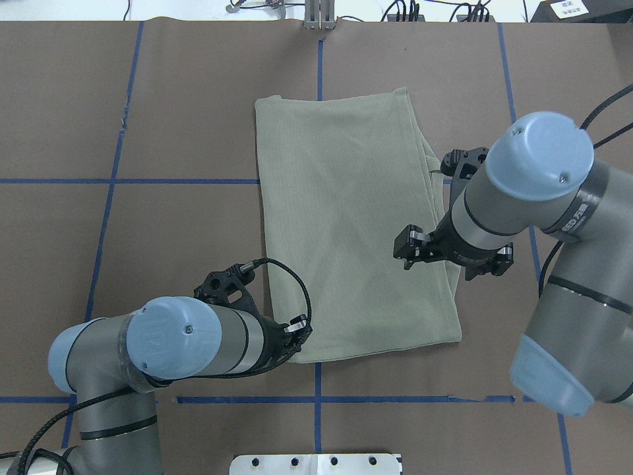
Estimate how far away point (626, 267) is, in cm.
39.6
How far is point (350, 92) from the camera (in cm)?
97.7
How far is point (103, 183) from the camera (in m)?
0.893
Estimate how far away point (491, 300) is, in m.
0.820
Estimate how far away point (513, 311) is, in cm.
81.5
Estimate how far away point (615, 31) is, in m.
1.034
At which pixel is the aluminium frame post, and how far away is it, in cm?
(319, 14), 99.1 cm
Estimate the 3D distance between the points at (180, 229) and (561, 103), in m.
0.820
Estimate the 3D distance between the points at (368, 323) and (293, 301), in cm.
13.3
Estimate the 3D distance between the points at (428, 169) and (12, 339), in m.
0.803
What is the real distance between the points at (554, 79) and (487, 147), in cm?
23.2
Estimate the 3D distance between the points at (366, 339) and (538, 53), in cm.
74.2
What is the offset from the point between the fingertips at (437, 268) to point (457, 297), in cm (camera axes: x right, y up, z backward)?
6.7, -6.1, -13.7
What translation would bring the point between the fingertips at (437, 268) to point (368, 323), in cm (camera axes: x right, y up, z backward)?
-9.4, -10.0, -10.2
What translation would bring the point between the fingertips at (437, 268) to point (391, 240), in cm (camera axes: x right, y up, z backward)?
-4.5, 4.1, -17.1
